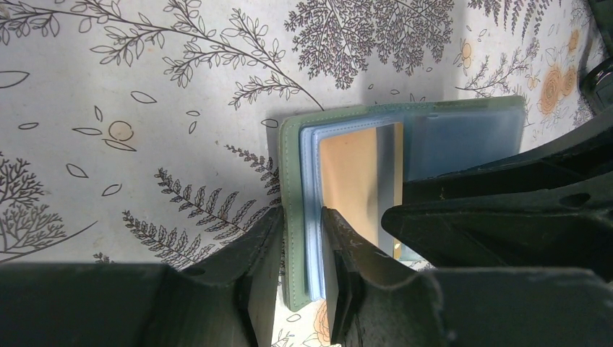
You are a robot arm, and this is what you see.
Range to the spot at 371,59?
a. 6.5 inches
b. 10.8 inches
a. 6.5 inches
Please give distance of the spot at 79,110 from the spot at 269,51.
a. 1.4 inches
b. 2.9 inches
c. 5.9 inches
b. 2.9 inches
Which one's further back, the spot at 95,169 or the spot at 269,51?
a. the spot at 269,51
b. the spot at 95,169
a. the spot at 269,51
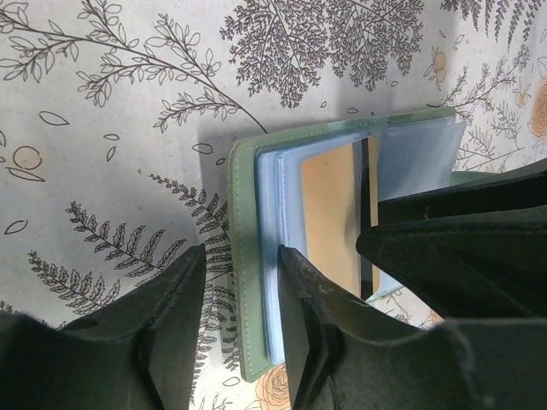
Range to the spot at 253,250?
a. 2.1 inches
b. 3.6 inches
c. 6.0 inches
c. 6.0 inches
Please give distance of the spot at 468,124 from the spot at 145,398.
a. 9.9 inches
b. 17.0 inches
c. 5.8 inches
a. 9.9 inches
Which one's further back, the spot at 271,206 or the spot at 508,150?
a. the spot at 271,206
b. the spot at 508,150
b. the spot at 508,150
